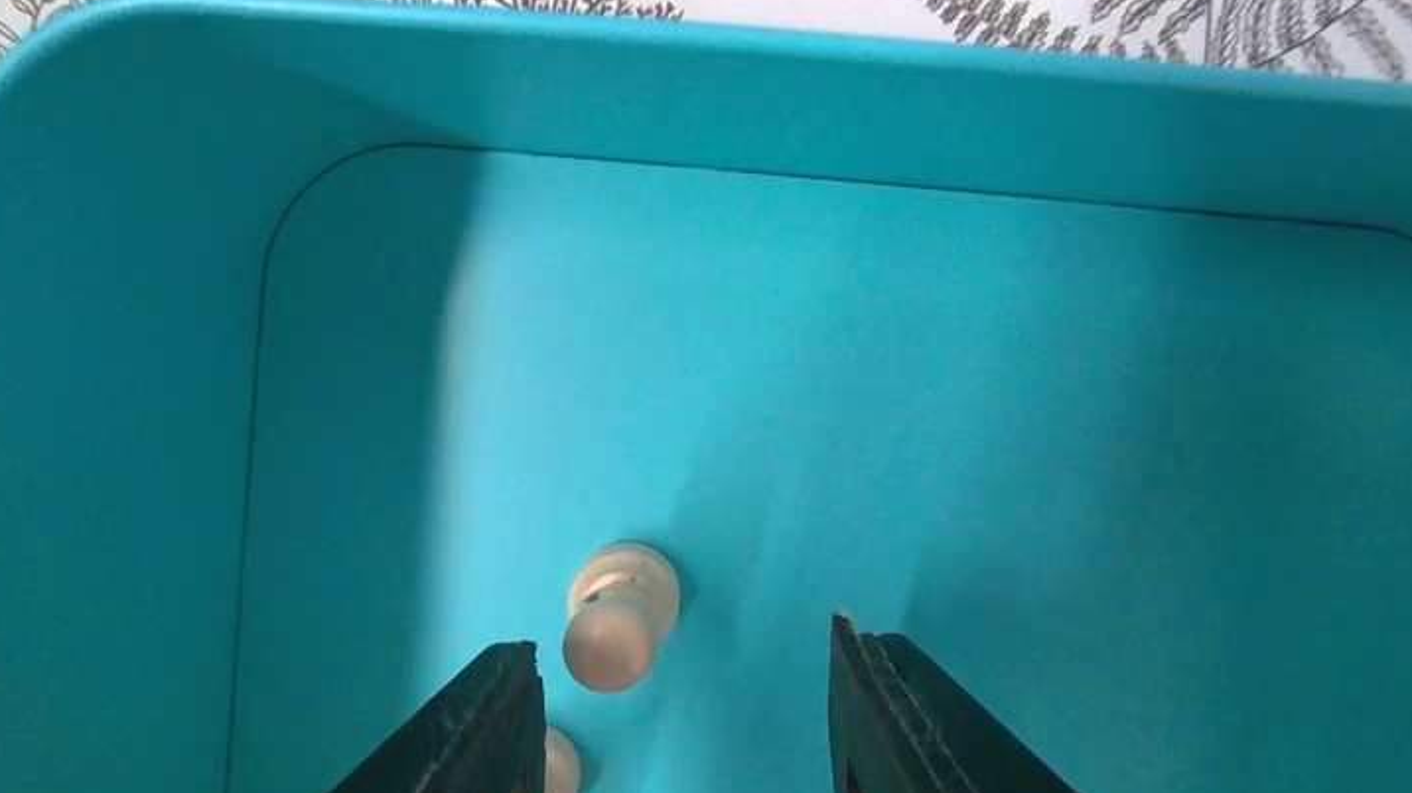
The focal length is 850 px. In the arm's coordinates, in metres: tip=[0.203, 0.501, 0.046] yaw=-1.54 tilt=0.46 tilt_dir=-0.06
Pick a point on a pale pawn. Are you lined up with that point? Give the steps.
Pale pawn: at (618, 616)
Spot straight below the gripper: (698, 617)
Gap right in the picture ~ -0.011 m
Gap up in the picture ~ 0.006 m
Picture right, in the arm's axes = (cos(yaw), sin(yaw)) = (cos(-1.54), sin(-1.54)) = (0.031, -1.000)
Picture up, in the arm's axes = (-sin(yaw), cos(yaw)) = (1.000, 0.031)
Move = gap right * picture right + gap up * picture up = -0.011 * (0.031, -1.000) + 0.006 * (1.000, 0.031) = (0.006, 0.011) m
Target = tip + move = (0.203, 0.501) + (0.006, 0.011) = (0.209, 0.512) m
Length of the move = sqrt(0.006**2 + 0.011**2) = 0.013 m
Lined up (within 0.02 m)? 0.013 < 0.02, so yes
